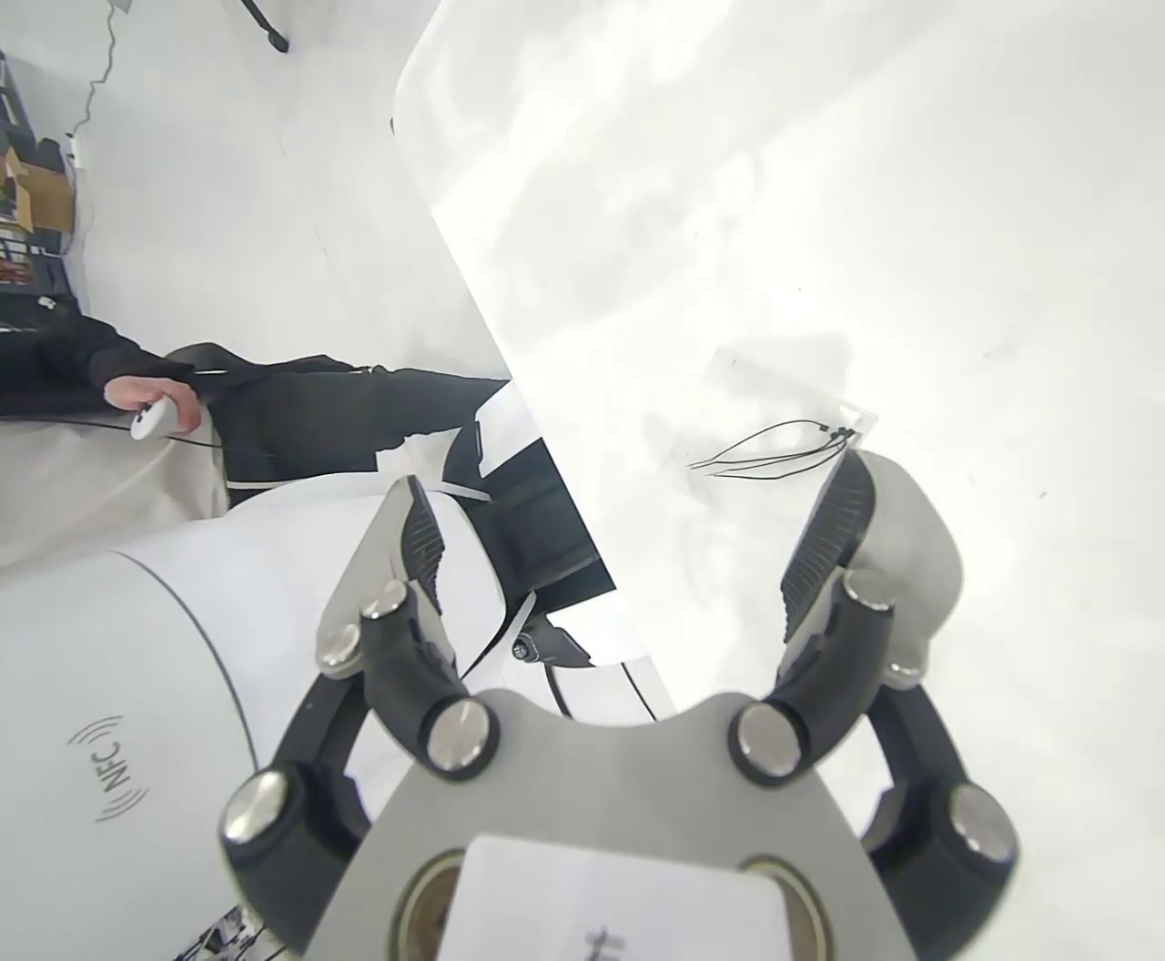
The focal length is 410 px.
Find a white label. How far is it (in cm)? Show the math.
Position in the image: (540, 902)
Edge pixels: (454, 898), (782, 898)
Span in the image = 782 - 454 = 328 px
Real span ~ 3.4 cm
Distance from the camera = focal length * real span / span in the image = 410 * 3.4 / 328 = 4.2 cm
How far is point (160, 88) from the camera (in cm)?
199.0
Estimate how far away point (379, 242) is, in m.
1.429
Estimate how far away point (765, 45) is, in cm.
23.3
